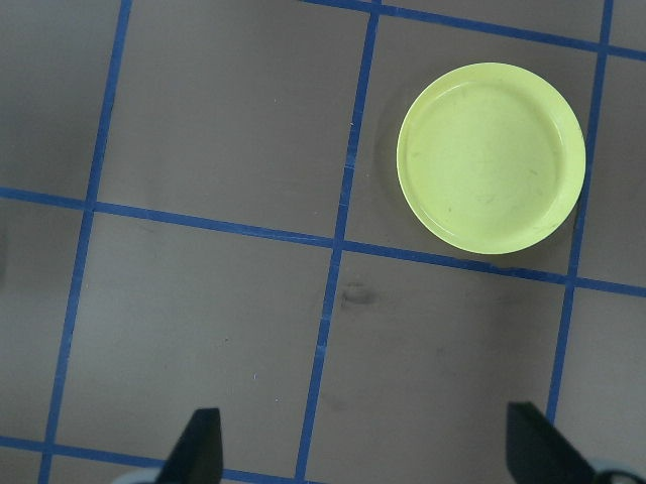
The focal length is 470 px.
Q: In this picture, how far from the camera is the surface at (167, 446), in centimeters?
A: Around 45.2 cm.
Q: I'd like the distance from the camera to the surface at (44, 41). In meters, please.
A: Around 0.452 m.
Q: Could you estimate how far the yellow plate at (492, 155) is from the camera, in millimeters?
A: Around 463 mm.
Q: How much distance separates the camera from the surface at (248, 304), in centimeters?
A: Around 45.6 cm.
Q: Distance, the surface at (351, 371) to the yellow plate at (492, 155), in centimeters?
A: Around 25.5 cm.
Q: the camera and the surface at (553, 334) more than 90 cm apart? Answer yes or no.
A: No.
